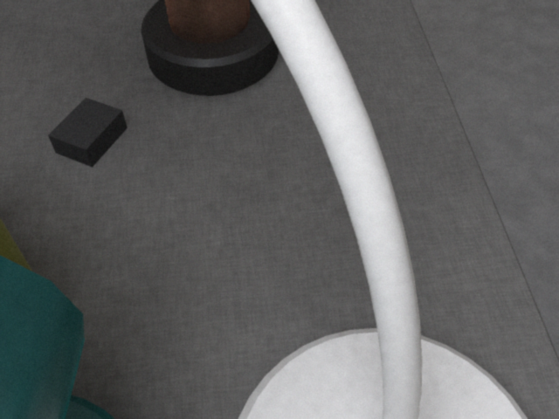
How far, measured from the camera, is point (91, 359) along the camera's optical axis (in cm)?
34.4

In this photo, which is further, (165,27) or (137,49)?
(137,49)

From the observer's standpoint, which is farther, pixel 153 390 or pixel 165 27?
pixel 165 27

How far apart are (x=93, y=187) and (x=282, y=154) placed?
5.18 inches

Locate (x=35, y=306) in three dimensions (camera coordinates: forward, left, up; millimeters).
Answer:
(189, 75, -30)

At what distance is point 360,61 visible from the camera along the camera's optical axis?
500 millimetres

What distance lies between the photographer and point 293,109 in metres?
0.467

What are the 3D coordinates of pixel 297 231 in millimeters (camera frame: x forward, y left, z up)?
(397, -11, -14)

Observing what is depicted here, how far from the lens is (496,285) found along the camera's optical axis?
14.57 inches

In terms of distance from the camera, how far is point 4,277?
7.28 inches

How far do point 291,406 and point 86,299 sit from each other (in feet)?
0.465

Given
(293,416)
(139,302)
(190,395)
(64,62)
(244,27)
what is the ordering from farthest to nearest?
1. (64,62)
2. (244,27)
3. (139,302)
4. (190,395)
5. (293,416)

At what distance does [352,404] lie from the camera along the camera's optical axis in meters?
0.309

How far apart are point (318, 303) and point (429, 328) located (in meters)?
0.065

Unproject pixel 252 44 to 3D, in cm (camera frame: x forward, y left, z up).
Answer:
(45.9, 2.0, 12.2)

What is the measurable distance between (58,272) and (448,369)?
0.235 m

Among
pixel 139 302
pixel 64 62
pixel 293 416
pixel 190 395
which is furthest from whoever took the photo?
pixel 64 62

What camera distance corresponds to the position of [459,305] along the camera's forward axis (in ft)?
1.188

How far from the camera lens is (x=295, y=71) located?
157mm

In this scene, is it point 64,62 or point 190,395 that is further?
point 64,62

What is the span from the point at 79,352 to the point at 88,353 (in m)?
0.132

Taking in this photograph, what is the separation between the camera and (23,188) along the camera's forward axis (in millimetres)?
422

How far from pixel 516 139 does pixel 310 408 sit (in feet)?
4.395
